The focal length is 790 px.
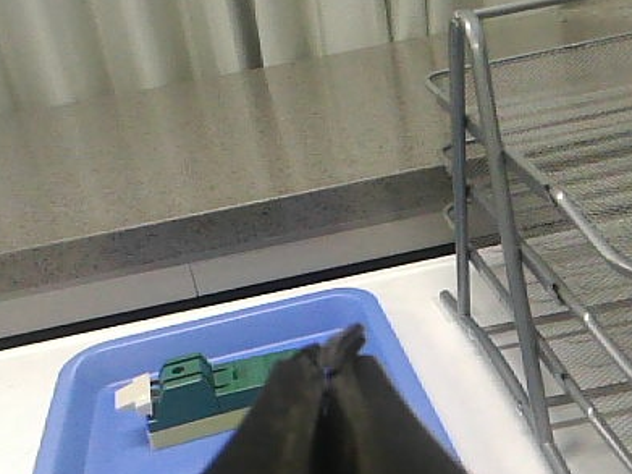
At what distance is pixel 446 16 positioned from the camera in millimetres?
1283

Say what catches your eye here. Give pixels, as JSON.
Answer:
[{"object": "rack", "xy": [564, 222]}]

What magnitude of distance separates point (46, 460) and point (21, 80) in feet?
2.923

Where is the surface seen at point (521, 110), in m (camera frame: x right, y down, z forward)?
(0.162, -0.099, 0.623)

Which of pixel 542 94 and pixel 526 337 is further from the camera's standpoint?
pixel 542 94

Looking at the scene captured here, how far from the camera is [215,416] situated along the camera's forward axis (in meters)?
0.567

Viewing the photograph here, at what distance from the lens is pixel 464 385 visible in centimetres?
57.9

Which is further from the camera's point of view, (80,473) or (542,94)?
(542,94)

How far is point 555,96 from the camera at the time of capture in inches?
25.25

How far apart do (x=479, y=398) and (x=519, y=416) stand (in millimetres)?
34

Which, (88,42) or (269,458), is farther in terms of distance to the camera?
(88,42)

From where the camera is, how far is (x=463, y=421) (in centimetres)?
54.3

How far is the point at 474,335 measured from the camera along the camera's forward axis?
1.984 ft

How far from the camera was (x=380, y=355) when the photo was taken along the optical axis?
23.24 inches

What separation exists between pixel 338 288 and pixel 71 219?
0.278 m

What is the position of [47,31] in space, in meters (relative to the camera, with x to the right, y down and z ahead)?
(-0.408, -0.313, 1.213)

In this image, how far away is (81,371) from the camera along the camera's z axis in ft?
2.091

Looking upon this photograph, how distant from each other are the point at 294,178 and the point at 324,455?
0.669 m
